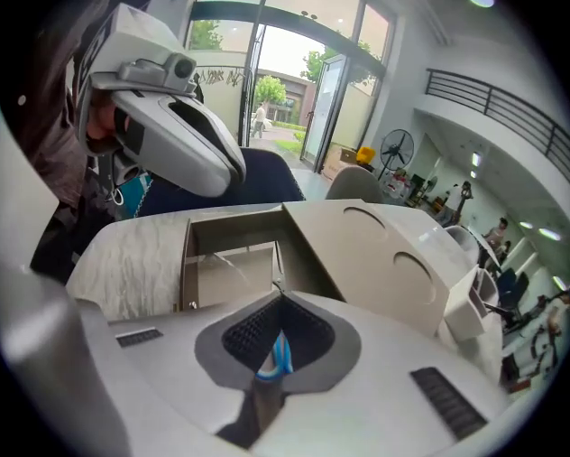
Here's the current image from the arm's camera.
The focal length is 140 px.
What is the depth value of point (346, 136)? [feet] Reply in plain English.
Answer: It's 7.9 feet away.
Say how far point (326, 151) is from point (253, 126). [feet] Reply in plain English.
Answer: 4.8 feet or so.
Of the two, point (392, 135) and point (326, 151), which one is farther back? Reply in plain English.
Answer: I think point (326, 151).
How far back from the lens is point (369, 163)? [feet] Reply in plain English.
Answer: Depth: 8.7 feet.
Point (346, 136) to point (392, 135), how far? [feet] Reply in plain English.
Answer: 3.2 feet or so.
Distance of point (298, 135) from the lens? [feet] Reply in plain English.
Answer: 8.5 feet from the camera.
